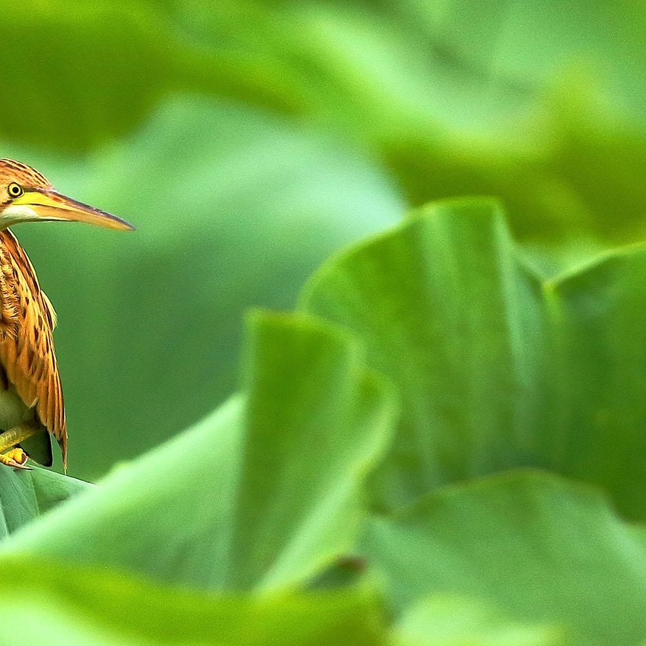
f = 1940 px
the depth at the green lotus leaf @ x=243, y=473? Approximately 764 mm.
the depth at point x=36, y=488? Approximately 1006 mm.
the depth at point x=469, y=541? Approximately 779 mm.
the depth at point x=323, y=425? Approximately 749 mm.
the depth at point x=289, y=432? Approximately 758 mm.
Roughly how far is the green lotus leaf @ x=243, y=473 from point x=469, y=541 in the actual scene? Approximately 97 mm.
What's the distance between point x=323, y=425 and point x=289, y=432? Approximately 16 mm.
